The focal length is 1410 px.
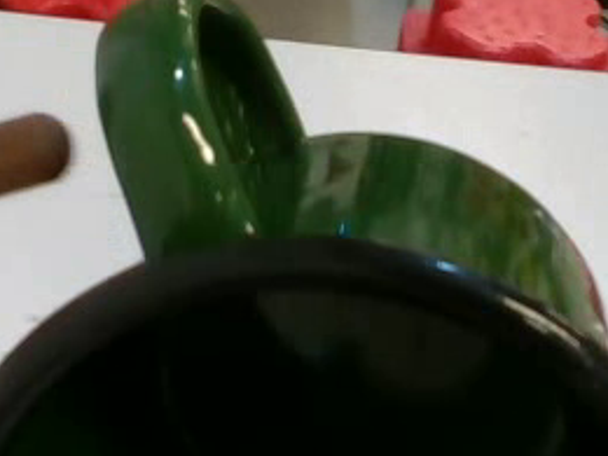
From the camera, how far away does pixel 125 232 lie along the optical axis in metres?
0.662

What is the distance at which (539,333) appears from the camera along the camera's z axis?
139 mm

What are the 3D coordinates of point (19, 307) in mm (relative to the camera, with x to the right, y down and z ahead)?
(-121, 34, 614)

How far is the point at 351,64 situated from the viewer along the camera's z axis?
0.810 metres

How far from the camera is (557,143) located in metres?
0.768

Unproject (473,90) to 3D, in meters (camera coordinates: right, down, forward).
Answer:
(0.097, -0.079, 0.802)

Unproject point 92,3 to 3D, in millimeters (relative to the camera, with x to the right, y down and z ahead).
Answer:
(-141, -150, 952)

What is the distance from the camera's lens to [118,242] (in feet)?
2.155

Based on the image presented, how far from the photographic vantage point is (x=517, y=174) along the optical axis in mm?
736

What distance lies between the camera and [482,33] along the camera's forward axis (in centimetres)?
95.3

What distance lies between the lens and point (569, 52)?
0.947 metres

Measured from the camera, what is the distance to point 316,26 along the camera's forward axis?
79.75 inches
